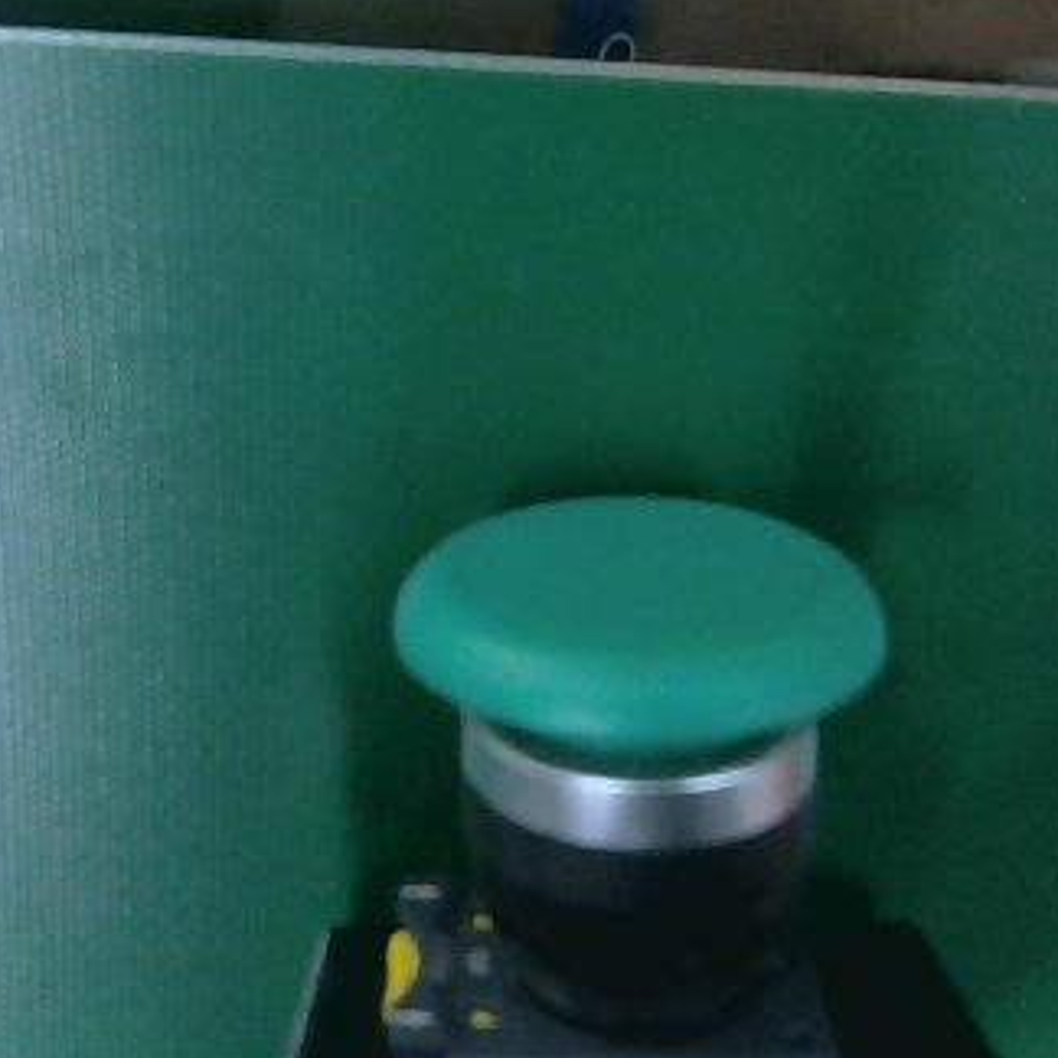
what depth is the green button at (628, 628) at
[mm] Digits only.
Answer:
120
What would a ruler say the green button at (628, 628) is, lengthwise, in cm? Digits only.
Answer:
4.0
